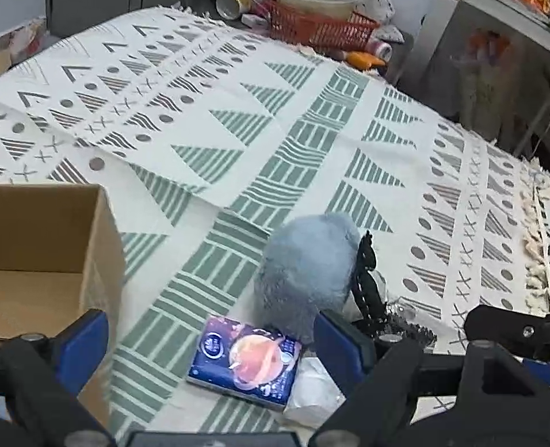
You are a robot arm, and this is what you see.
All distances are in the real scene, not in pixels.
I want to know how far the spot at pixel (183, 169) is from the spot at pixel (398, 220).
Around 231 mm, point to point.
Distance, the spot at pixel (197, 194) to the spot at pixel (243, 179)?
It's about 74 mm.
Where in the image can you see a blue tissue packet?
(246, 361)
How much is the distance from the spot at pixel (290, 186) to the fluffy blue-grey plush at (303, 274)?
Somewhere around 175 mm.
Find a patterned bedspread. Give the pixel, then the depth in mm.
(274, 108), 537 mm
